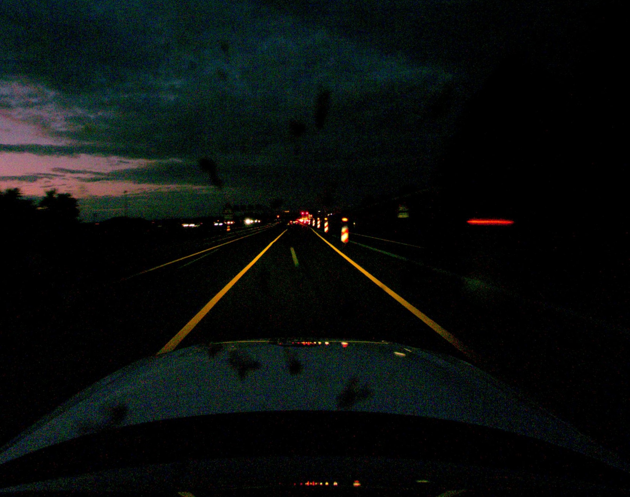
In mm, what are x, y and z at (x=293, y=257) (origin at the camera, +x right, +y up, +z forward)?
(-860, -341, 12175)

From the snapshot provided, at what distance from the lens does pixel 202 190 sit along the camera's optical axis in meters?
26.1

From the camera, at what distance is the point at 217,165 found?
86.2ft

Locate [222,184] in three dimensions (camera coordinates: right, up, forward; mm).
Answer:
(-8026, 5421, 26732)

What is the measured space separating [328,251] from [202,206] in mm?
16145

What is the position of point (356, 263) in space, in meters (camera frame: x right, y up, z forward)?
(1.31, -0.46, 10.61)

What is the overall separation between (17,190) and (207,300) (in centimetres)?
6804

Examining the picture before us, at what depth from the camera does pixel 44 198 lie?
5267 cm

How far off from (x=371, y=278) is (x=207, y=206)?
21.7 m

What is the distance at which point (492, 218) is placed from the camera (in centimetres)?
2008

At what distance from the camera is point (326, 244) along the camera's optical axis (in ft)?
60.4

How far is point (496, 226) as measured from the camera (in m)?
19.0

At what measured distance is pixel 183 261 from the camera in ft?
36.8

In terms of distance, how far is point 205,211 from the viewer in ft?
86.9

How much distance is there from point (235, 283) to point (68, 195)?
207 ft

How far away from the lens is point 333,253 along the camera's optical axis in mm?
13749
